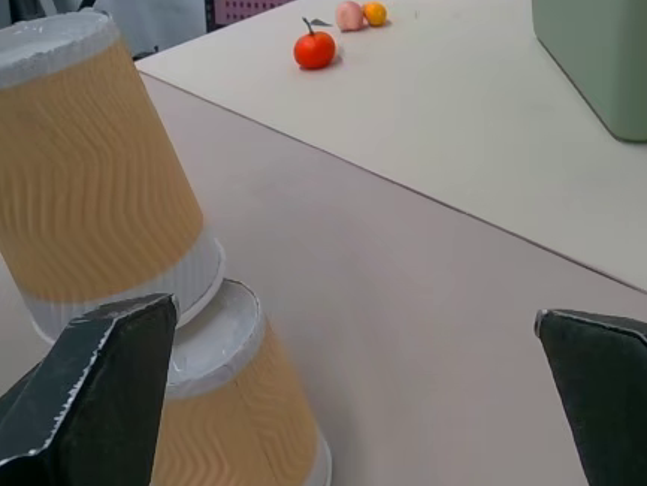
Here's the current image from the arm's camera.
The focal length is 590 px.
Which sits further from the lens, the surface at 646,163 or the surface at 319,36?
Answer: surface at 319,36
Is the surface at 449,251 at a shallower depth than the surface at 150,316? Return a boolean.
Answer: False
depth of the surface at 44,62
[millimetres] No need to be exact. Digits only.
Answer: 142
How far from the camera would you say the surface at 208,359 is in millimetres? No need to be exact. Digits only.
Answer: 179
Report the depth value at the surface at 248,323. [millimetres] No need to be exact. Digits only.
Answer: 189
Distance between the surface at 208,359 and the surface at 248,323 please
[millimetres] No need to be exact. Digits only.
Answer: 18
